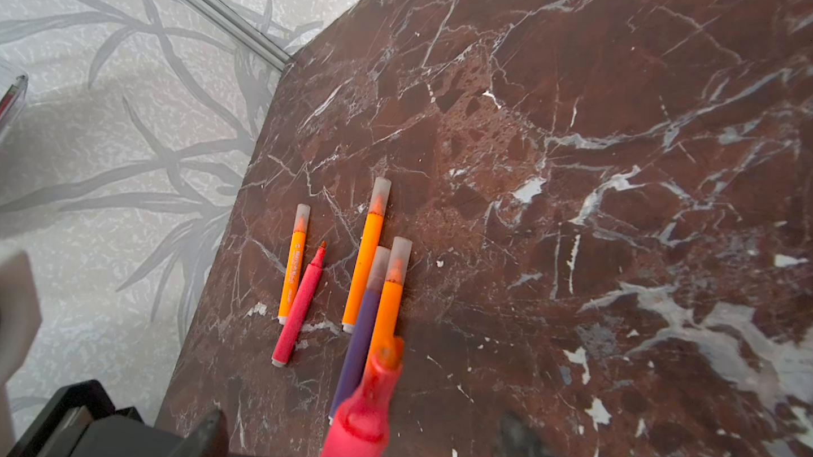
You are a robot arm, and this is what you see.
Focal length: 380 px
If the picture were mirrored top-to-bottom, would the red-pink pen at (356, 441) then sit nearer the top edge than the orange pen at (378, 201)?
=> yes
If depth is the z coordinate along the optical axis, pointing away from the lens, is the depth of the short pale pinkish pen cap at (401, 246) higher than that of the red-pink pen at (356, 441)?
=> yes
